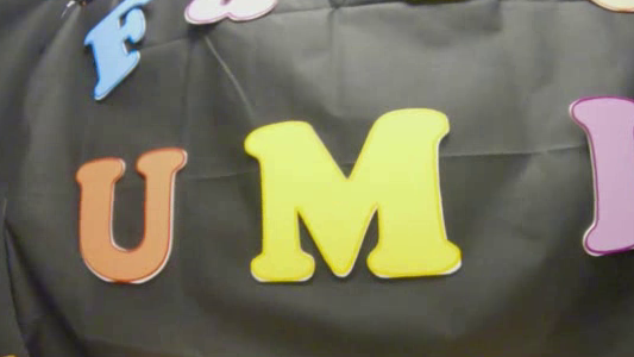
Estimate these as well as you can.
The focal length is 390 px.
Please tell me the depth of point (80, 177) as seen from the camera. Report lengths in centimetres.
82.4 cm
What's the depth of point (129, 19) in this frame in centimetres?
91.1 cm
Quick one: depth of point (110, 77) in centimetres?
88.4 cm
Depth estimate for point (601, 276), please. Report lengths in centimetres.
54.5 cm
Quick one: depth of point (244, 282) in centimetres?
68.4 cm
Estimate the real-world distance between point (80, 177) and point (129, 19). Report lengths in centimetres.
51.0 cm
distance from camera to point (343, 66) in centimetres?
74.7 cm
